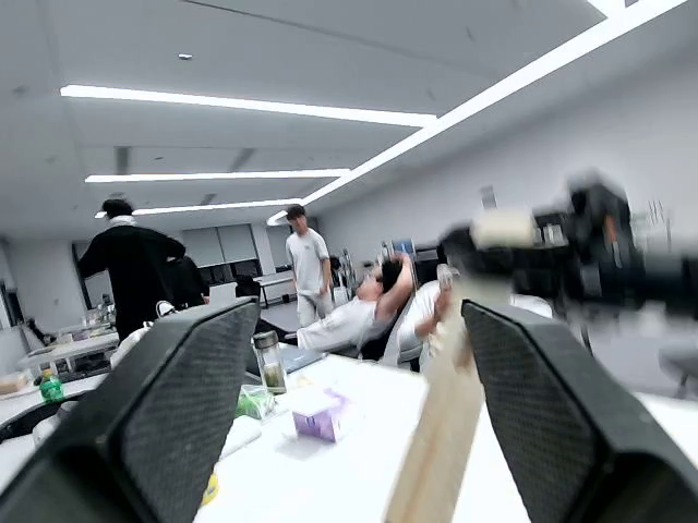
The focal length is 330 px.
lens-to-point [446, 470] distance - 205 mm
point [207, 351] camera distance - 71 mm
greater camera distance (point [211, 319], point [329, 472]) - point [329, 472]
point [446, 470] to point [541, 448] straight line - 168 mm
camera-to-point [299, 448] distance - 648 mm
